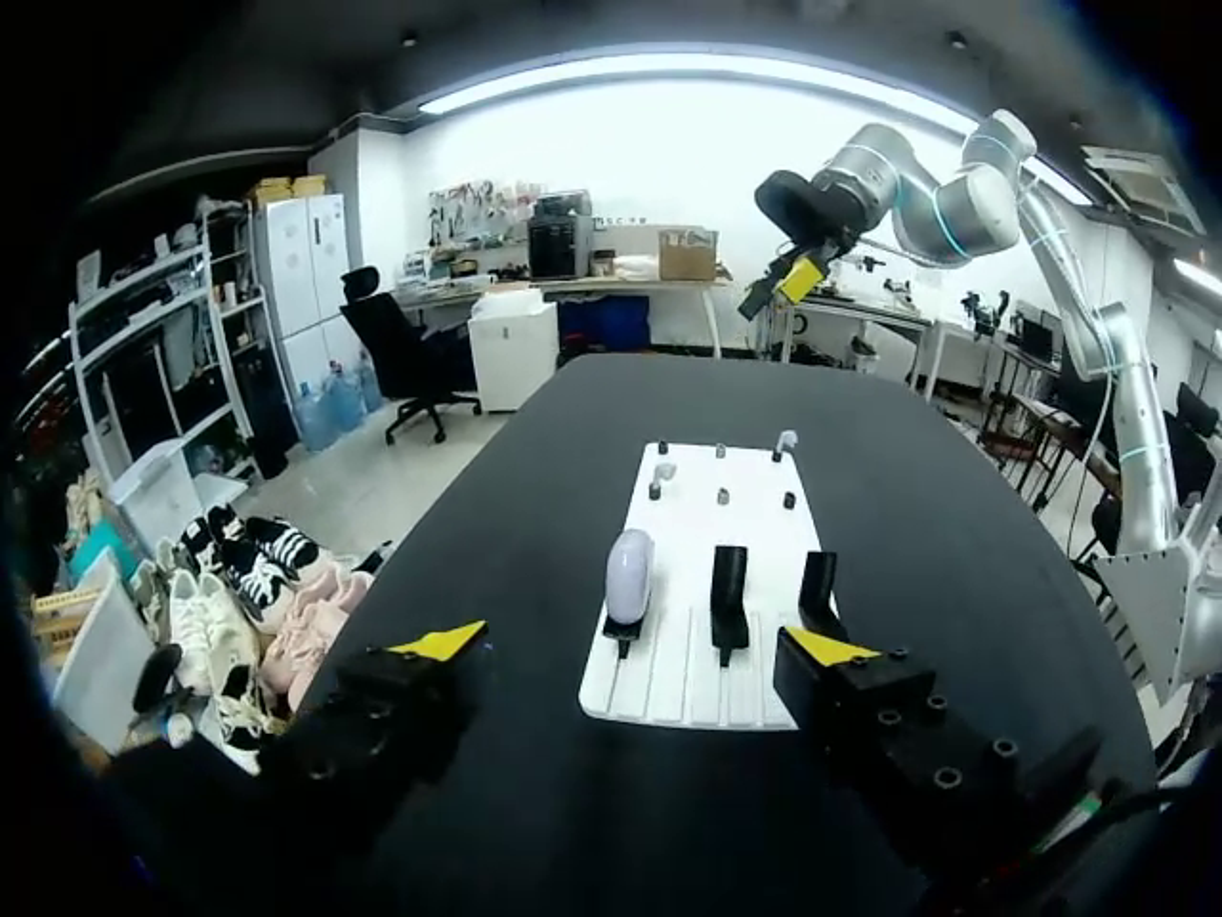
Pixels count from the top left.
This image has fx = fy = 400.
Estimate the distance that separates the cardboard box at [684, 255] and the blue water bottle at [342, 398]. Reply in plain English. I get 98in.
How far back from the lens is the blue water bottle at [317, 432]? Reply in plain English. About 82in.
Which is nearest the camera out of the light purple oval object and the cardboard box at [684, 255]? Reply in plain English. Going with the light purple oval object.
